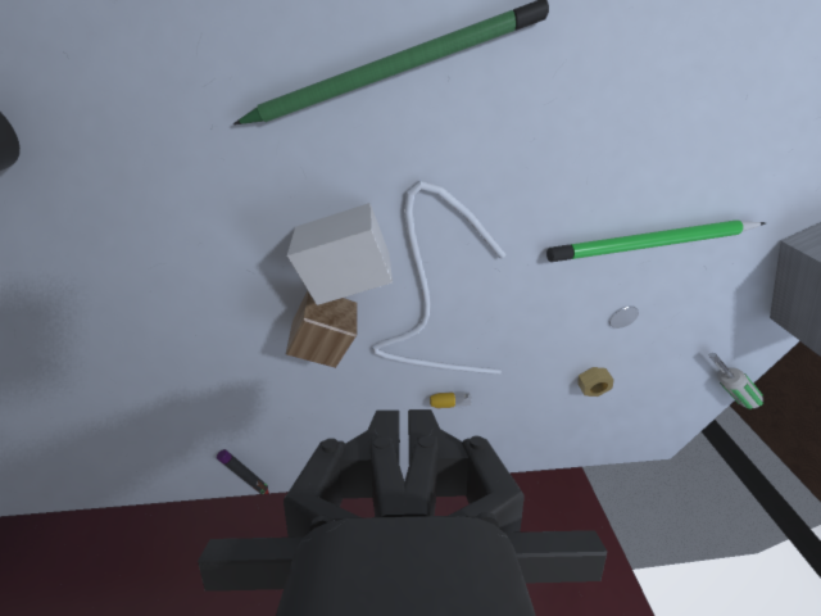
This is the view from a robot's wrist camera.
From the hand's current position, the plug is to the right.
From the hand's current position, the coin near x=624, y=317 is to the right.
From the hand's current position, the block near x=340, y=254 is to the left.
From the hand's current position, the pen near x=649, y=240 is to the right.
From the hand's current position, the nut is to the right.
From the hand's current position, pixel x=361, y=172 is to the left.
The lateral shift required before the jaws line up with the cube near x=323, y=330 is 0.047 metres left.
